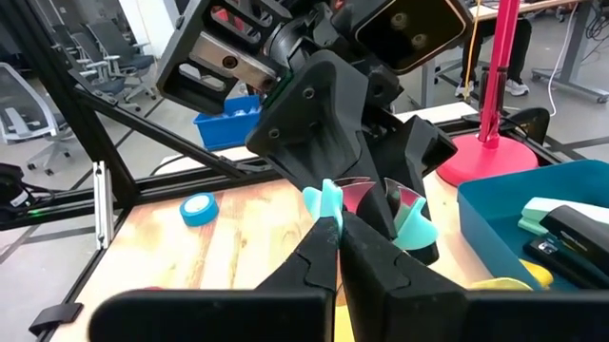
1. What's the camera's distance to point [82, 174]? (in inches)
Approximately 104.0 inches.
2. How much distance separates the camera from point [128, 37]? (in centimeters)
About 431.2 centimeters.
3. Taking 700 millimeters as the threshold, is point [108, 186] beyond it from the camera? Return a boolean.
false
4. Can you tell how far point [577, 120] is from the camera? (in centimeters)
Its depth is about 215.2 centimeters.
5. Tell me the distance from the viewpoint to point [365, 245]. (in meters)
It's about 0.078 meters away.
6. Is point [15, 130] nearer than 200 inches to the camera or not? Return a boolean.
true
